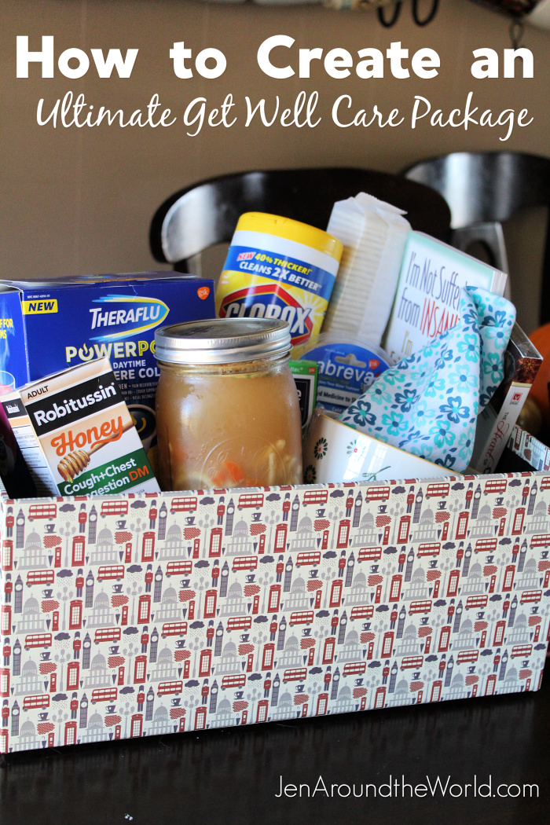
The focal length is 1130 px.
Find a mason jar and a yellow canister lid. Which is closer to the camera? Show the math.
Mason jar: pixel (226, 406), depth ≈ 73.9 cm
Yellow canister lid: pixel (291, 232), depth ≈ 87.1 cm
Comparison: 73.9 < 87.1
Answer: mason jar
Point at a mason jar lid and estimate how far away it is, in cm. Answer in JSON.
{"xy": [222, 341], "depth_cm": 73.5}
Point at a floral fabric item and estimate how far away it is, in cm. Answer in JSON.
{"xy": [441, 385], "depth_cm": 79.4}
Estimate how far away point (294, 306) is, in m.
0.88
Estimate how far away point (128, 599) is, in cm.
69.3
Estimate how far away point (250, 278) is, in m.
0.88
